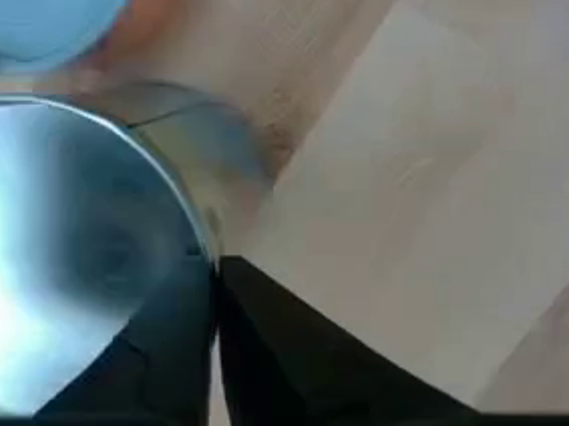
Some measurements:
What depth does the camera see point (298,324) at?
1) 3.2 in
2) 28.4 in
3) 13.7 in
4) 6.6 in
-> 1)
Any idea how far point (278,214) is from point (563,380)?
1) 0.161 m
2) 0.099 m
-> 2)
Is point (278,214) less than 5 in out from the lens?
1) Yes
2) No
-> 2)
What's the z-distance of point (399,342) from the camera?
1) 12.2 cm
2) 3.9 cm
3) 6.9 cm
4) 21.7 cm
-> 4)
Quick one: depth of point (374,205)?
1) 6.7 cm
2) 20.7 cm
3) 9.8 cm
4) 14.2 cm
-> 2)
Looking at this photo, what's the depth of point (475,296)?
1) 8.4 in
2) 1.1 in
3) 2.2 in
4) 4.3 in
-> 1)
